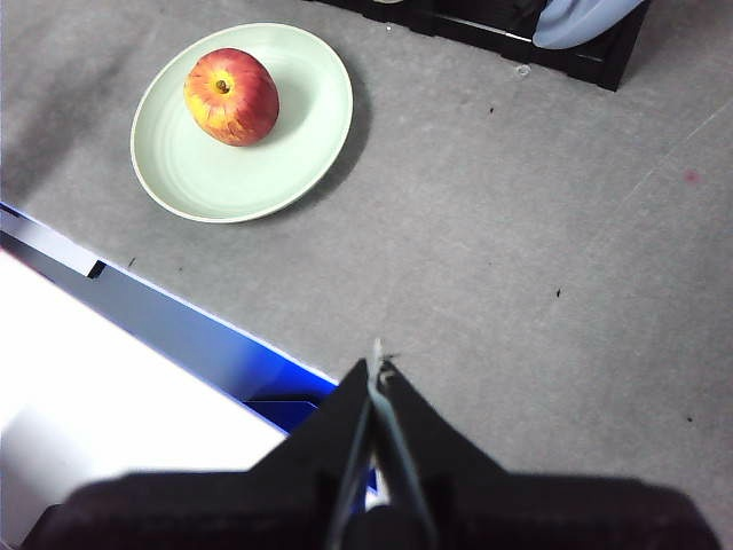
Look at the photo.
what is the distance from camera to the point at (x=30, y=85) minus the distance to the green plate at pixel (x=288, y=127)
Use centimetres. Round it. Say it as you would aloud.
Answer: Eight centimetres
